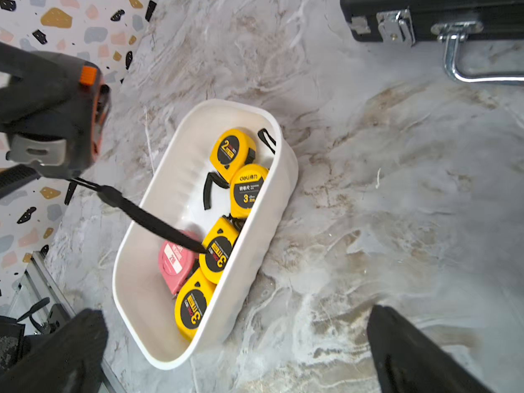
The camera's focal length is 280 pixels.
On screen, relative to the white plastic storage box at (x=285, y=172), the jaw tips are lower.
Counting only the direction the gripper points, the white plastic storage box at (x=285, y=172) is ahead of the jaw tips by 17.3 centimeters.
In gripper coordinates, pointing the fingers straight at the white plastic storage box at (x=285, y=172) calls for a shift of 4.4 centimeters to the right and 4.1 centimeters down.
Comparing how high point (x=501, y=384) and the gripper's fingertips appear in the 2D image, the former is lower.
